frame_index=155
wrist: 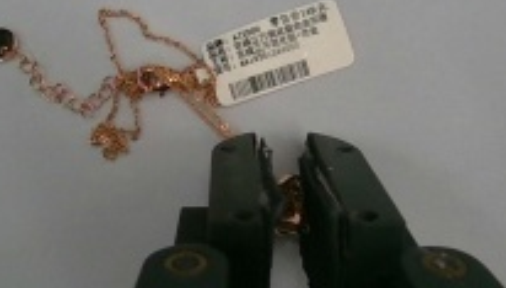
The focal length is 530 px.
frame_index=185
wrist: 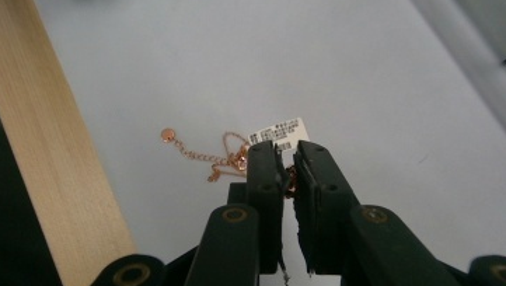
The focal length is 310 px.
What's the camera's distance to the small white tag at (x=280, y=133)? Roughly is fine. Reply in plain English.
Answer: Roughly 16 cm.
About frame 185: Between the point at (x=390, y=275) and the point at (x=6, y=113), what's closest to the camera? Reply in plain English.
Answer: I'd say the point at (x=390, y=275).
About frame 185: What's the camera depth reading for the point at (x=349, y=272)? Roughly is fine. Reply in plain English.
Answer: Roughly 7 cm from the viewpoint.
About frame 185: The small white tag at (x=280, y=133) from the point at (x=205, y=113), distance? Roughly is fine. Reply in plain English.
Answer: Close to 4 cm.
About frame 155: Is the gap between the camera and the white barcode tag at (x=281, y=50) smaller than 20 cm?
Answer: yes
